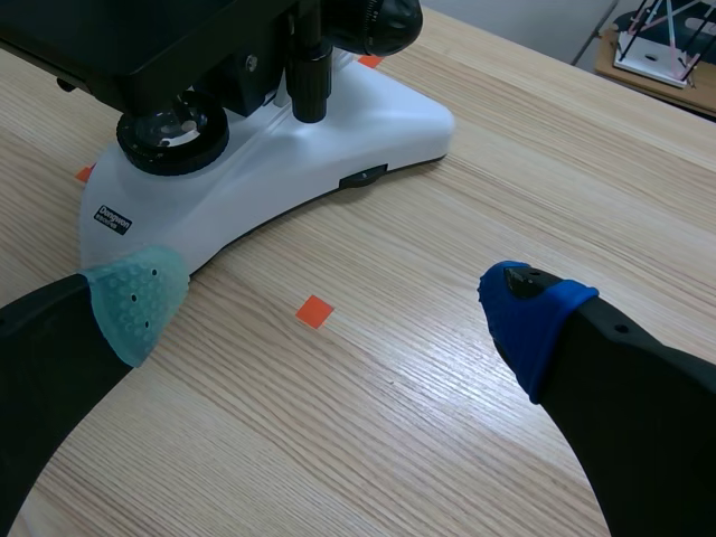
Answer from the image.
Seen from the camera, the surface at (670, 411) lies at a depth of 6.8 cm.
Seen from the camera, the surface at (175, 194) lies at a depth of 25.7 cm.
Seen from the camera, the surface at (115, 317) lies at a depth of 10.1 cm.
Seen from the camera, the surface at (351, 350) lies at a depth of 29.0 cm.
Seen from the camera, the surface at (274, 489) lies at a depth of 24.5 cm.
Seen from the camera, the surface at (487, 489) lies at a depth of 25.4 cm.
The scene depth at the surface at (374, 185) is 36.2 cm.
